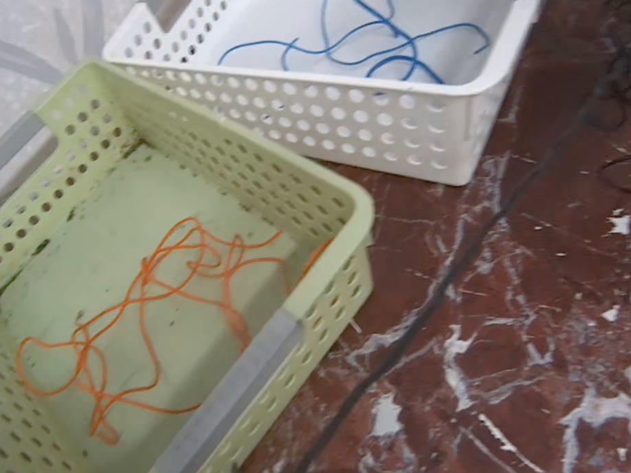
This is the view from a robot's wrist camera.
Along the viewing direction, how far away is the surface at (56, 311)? 0.337 metres.
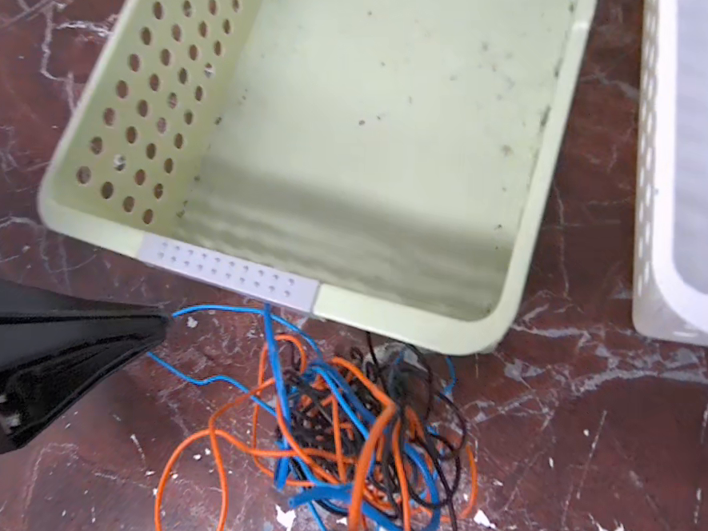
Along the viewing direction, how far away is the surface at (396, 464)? 0.228 metres.
